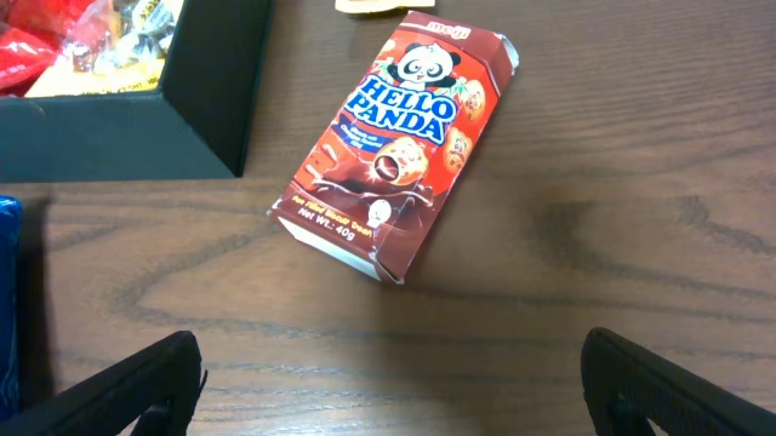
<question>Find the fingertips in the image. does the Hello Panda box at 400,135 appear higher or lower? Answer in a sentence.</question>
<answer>The Hello Panda box at 400,135 is higher in the image.</answer>
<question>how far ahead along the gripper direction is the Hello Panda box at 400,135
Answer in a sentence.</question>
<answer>In the pointing direction, the distance still to close between the jaws and the Hello Panda box at 400,135 is 11.5 cm.</answer>
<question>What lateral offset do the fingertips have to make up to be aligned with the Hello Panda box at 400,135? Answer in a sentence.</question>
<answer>Lining my fingers up with the Hello Panda box at 400,135 takes a sideways move of 0.7 cm to the right.</answer>
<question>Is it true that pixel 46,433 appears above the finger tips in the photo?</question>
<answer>No.</answer>
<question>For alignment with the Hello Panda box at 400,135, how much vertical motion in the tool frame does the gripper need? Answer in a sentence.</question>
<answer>In the tool frame, the up-or-down offset from the tool line to the Hello Panda box at 400,135 is 2.8 cm up.</answer>
